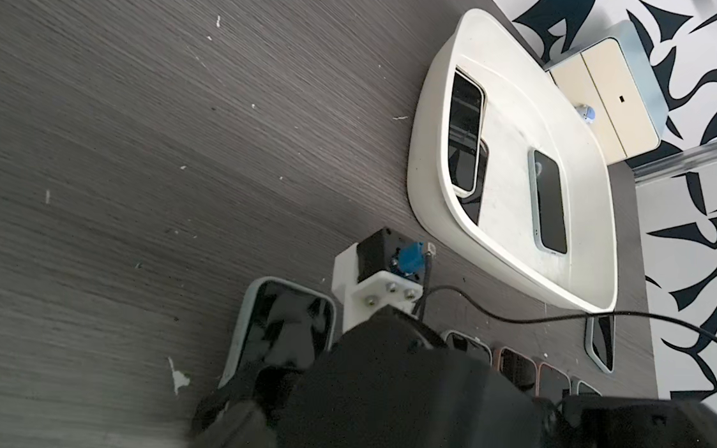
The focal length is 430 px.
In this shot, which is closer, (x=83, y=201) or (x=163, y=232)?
(x=83, y=201)

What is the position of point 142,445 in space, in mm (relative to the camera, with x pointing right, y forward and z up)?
(-114, 283, -114)

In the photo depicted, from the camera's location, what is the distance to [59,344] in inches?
10.77

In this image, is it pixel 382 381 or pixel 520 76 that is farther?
pixel 520 76

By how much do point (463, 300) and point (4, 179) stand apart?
0.360m

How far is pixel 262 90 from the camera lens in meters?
0.374

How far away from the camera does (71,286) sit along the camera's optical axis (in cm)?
28.1

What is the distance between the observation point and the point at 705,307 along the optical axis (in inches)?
28.66

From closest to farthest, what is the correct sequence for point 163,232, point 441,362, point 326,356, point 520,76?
point 441,362, point 326,356, point 163,232, point 520,76

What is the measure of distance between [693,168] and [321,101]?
34.90 inches

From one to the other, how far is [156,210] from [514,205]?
41.0 centimetres

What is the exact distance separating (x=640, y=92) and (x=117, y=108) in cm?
60.0

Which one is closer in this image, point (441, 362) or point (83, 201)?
point (441, 362)

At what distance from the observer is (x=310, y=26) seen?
1.370ft

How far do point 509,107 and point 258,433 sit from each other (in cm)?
56.9

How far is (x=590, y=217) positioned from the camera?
22.87 inches

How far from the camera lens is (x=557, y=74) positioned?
23.48 inches

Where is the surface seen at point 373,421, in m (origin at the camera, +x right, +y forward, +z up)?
(0.006, 0.115, -0.047)

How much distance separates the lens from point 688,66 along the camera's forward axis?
66.1 cm

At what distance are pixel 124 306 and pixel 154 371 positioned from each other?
0.130 ft

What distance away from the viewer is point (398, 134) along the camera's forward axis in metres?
0.453

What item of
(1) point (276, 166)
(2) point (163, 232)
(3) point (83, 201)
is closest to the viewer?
(3) point (83, 201)

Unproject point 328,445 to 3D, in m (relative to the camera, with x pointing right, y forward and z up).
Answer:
(-0.006, 0.121, -0.053)
